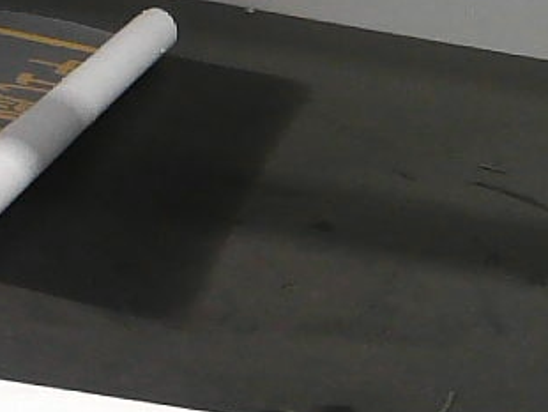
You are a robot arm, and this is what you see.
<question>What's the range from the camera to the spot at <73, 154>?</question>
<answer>22 in</answer>
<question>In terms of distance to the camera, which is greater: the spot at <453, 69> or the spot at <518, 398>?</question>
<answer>the spot at <453, 69></answer>
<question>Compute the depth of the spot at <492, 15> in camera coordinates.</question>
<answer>38 in</answer>
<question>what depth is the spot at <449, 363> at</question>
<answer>16 in</answer>
